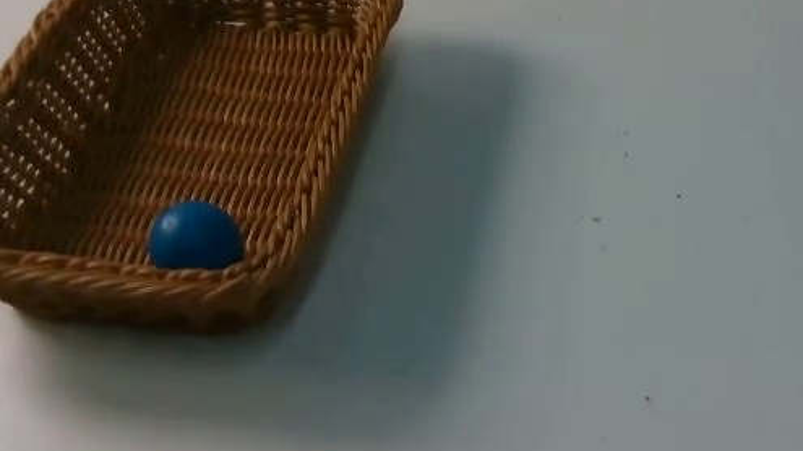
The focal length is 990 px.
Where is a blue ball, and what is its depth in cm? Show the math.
Position in the image: (197, 234)
Edges: (150, 235), (240, 235)
Apparent span = 240 - 150 = 90 px
True span ≈ 4.2 cm
Depth = focal length × true span / apparent span = 990 × 4.2 / 90 = 46.2 cm
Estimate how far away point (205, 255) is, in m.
0.486
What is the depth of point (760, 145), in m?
0.581
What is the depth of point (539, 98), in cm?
61.5
